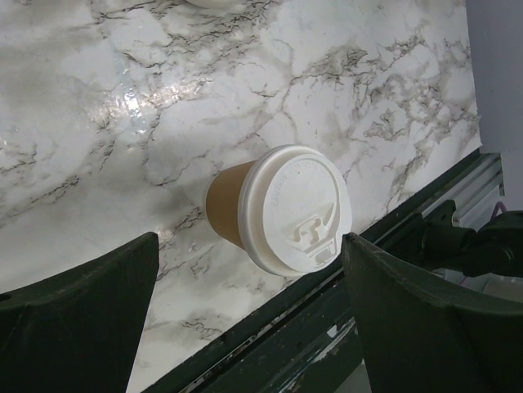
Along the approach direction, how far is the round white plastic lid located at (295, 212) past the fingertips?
0.046 metres.
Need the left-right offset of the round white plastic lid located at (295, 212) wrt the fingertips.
Right 0.027 metres.
